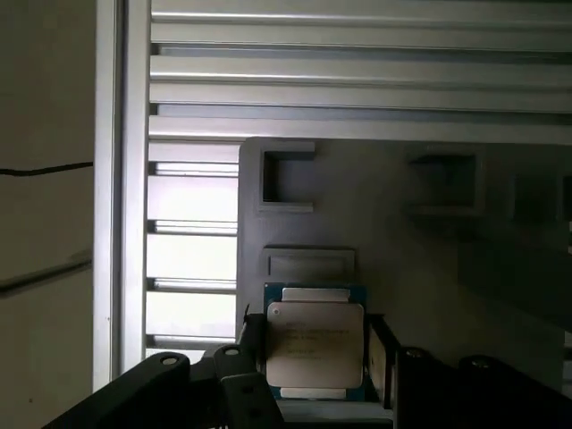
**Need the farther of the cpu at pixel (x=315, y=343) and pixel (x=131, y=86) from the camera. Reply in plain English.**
Ranking the cpu at pixel (x=315, y=343) and pixel (x=131, y=86) by depth, the farther comes out as pixel (x=131, y=86).

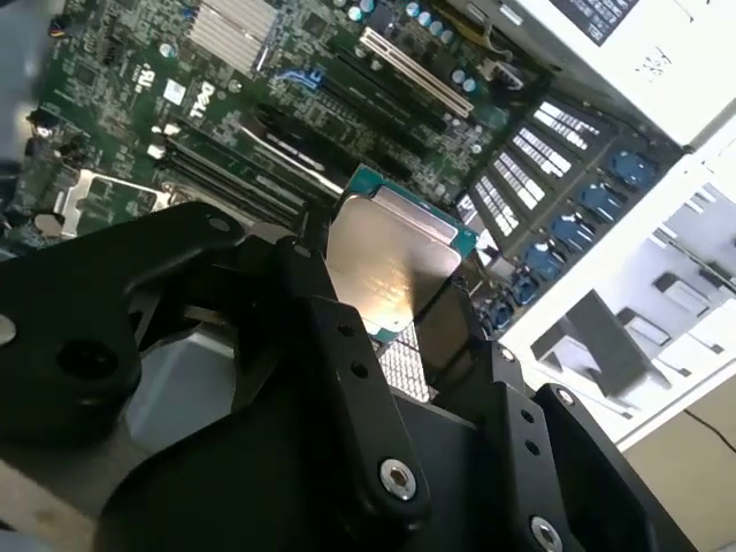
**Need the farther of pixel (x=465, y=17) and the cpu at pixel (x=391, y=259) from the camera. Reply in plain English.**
Ranking pixel (x=465, y=17) and the cpu at pixel (x=391, y=259) by depth, the farther comes out as pixel (x=465, y=17).

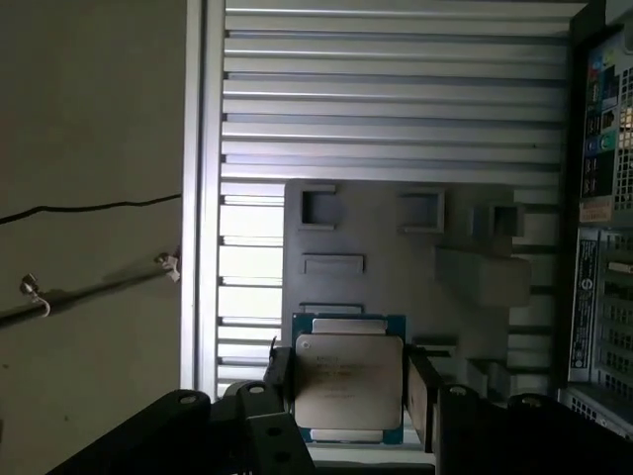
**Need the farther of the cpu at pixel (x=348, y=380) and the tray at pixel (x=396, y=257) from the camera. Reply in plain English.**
Ranking the cpu at pixel (x=348, y=380) and the tray at pixel (x=396, y=257) by depth, the farther comes out as the tray.

